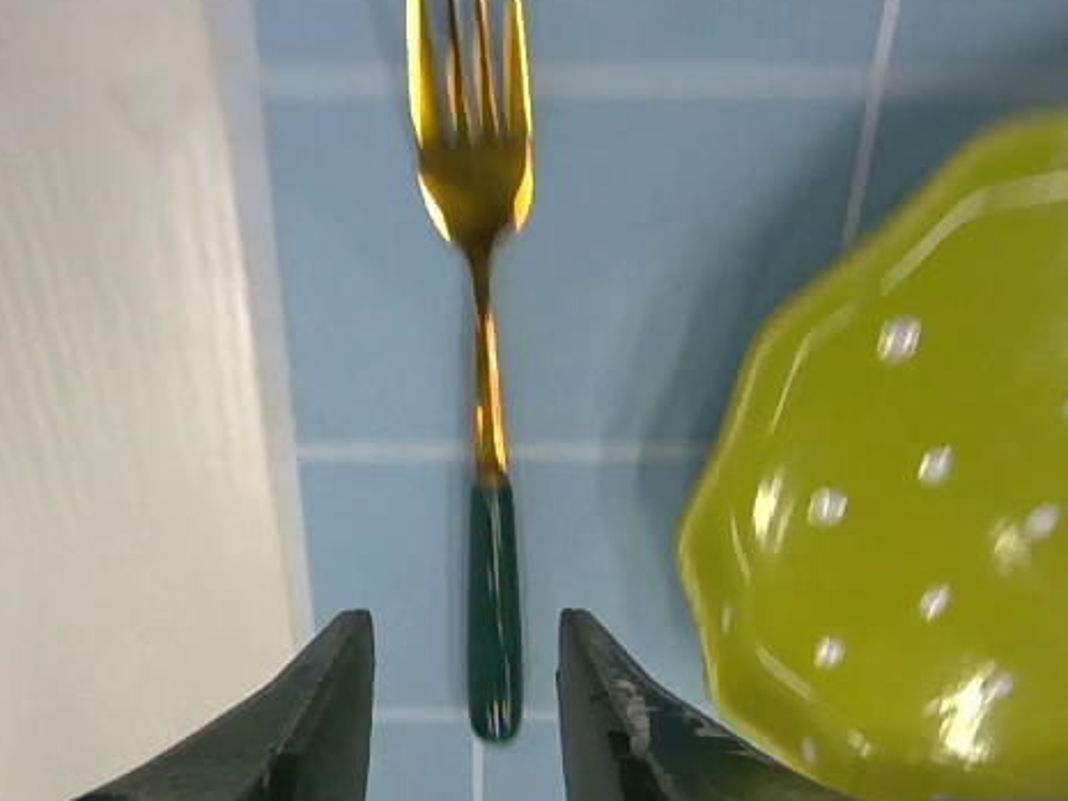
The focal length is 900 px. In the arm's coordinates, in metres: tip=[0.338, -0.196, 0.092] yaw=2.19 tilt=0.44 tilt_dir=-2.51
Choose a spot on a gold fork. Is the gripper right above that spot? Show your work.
Gold fork: pixel (474, 138)
Where the gripper would land: (466, 455)
Offset right in the image: about 0.002 m
Offset up in the image: about 0.072 m
Image right, in the arm's axes = (cos(yaw), sin(yaw)) = (cos(2.19), sin(2.19)) = (-0.580, 0.814)
Image up, in the arm's axes = (-sin(yaw), cos(yaw)) = (-0.814, -0.580)
Move = offset right * image right + offset up * image up = 0.002 * (-0.580, 0.814) + 0.072 * (-0.814, -0.580) = (-0.060, -0.040) m
Target = tip + move = (0.338, -0.196) + (-0.060, -0.040) = (0.278, -0.236) m
Distance to move = sqrt((-0.060)^2 + (-0.040)^2) = 0.072 m
Lined up (within 0.02 m)? 0.072 >= 0.02, so no
